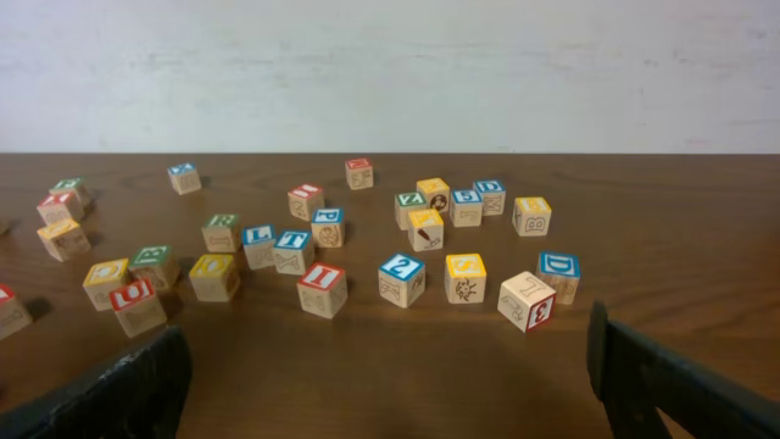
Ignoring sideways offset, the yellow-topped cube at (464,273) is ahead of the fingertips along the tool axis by 20.3 centimetres.
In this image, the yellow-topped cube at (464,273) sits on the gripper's right.
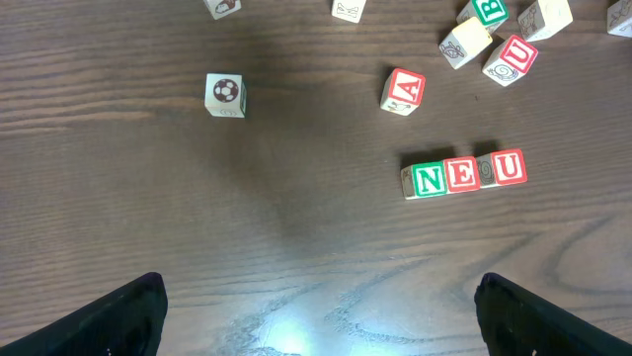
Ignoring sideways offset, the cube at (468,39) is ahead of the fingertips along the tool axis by 25.4 centimetres.
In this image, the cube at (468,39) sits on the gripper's right.
